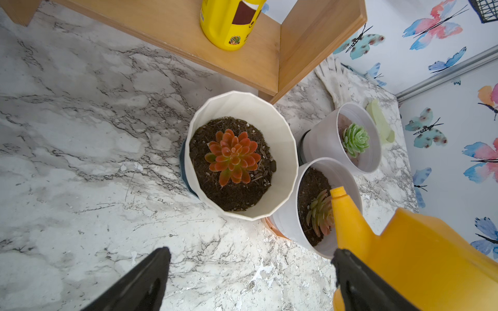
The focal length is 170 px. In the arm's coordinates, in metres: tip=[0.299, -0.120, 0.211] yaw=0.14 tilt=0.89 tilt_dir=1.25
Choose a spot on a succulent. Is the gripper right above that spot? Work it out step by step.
Succulent: at (232, 158)
Going straight down, the gripper lands at: (188, 231)
Error right in the picture ≈ 0.022 m
Error up in the picture ≈ 0.080 m
Picture right, in the arm's axes = (cos(yaw), sin(yaw)) = (cos(0.14), sin(0.14)) = (0.990, 0.140)
Picture up, in the arm's axes = (-sin(yaw), cos(yaw)) = (-0.140, 0.990)
Move = error right · picture right + error up · picture up = 0.022 · (0.990, 0.140) + 0.080 · (-0.140, 0.990) = (0.011, 0.082) m
Target = tip + move = (0.299, -0.120) + (0.011, 0.082) = (0.310, -0.038) m
Distance to move = √(0.011² + 0.082²) = 0.083 m
Lined up (within 0.02 m)? 0.083 ≥ 0.02, so no
